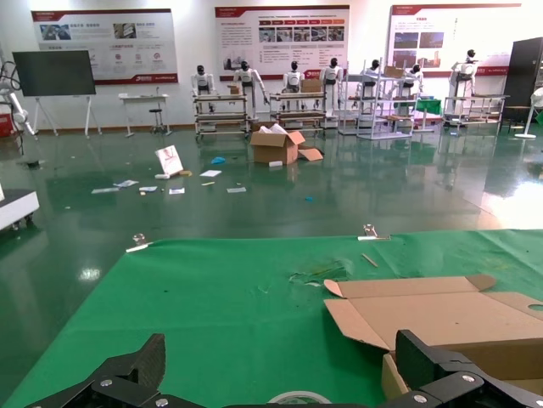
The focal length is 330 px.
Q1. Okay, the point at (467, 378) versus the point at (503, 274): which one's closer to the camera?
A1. The point at (467, 378)

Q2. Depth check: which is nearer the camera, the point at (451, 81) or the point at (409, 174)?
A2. The point at (409, 174)

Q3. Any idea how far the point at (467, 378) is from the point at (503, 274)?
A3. 0.66 m

